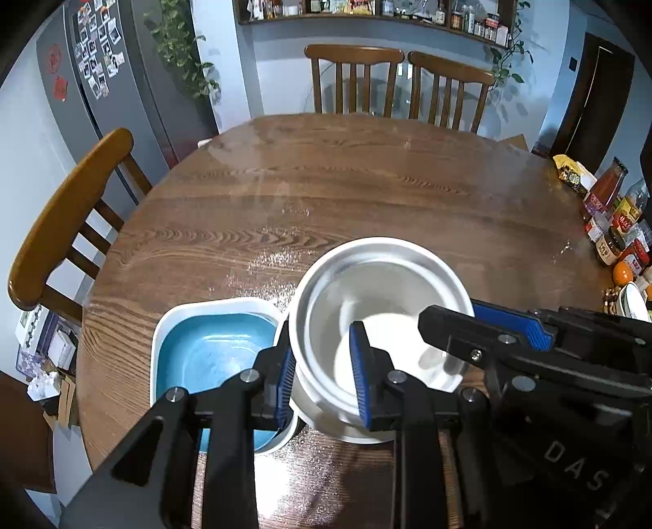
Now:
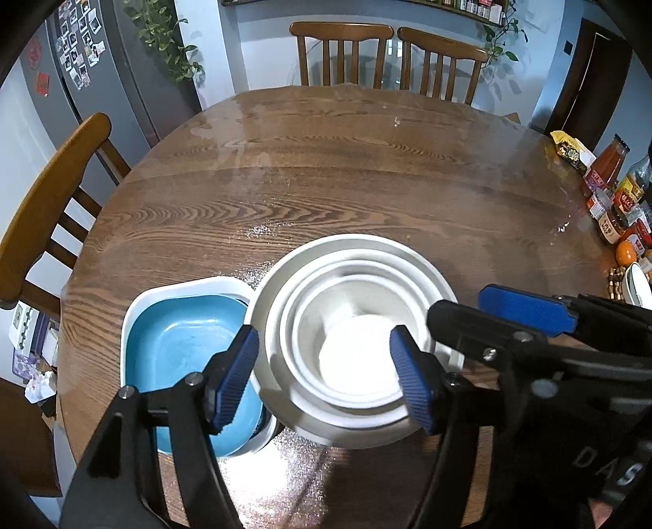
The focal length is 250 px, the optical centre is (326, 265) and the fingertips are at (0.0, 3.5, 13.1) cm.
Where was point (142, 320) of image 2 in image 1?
[175, 332]
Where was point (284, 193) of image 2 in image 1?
[303, 223]
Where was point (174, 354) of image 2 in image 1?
[204, 363]
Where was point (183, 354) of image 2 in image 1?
[213, 364]
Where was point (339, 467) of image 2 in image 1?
[352, 464]
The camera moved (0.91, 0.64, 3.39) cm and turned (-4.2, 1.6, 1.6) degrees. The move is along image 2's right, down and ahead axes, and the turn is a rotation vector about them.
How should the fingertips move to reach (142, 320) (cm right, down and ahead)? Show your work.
In image 1: (175, 332)
Lens distortion: too large to triangulate
Depth by eye ~ 16.9 cm
Right of the camera ~ -15.9 cm
Down from the camera ~ 4.7 cm
From the fingertips = (right, down, depth) - fingertips = (-15.9, 4.7, 16.9) - (0.0, 3.5, 13.1) = (-15.9, 1.2, 3.8) cm
Would closing now pinch that exact spot? no
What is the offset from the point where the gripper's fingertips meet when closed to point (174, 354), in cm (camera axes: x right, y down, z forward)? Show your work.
In image 1: (204, 363)
Lens distortion: too large to triangulate
Depth by eye ~ 17.4 cm
Right of the camera ~ -12.9 cm
Down from the camera ~ 7.5 cm
From the fingertips = (right, down, depth) - fingertips = (-12.9, 7.5, 17.4) - (0.0, 3.5, 13.1) = (-12.9, 4.0, 4.3) cm
Would closing now pinch that exact spot? no
